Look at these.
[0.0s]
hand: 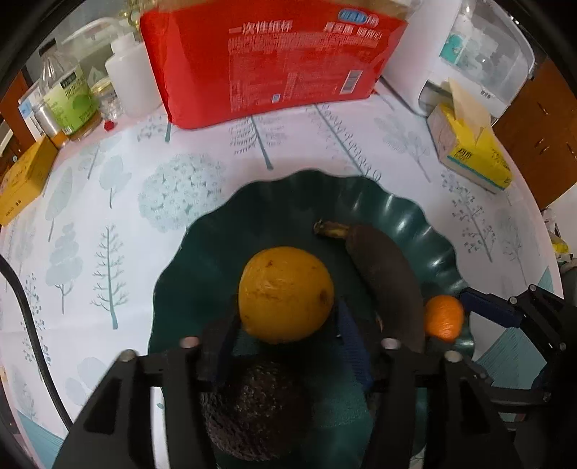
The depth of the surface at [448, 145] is 20.7 centimetres.
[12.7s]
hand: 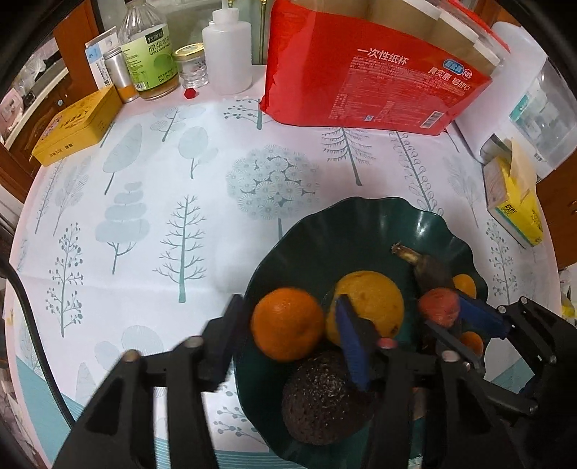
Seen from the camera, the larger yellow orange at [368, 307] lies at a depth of 11.7 centimetres.
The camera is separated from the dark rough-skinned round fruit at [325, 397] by 9.3 centimetres.
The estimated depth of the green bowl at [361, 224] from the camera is 17.4 centimetres.
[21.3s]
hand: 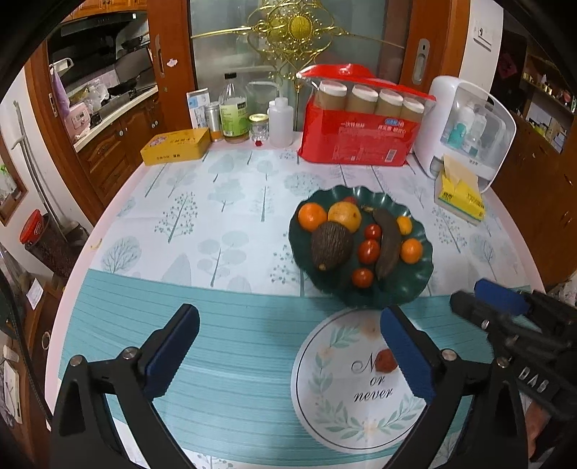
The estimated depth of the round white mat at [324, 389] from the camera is 22.1 centimetres.
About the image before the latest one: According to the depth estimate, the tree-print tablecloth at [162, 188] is 19.1 centimetres from the camera.
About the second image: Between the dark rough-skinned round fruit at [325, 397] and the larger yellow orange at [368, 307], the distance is 5.6 centimetres.
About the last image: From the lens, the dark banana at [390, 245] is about 30.6 centimetres away.
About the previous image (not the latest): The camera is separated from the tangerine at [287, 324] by 11.7 centimetres.
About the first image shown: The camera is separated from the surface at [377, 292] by 13.3 centimetres.
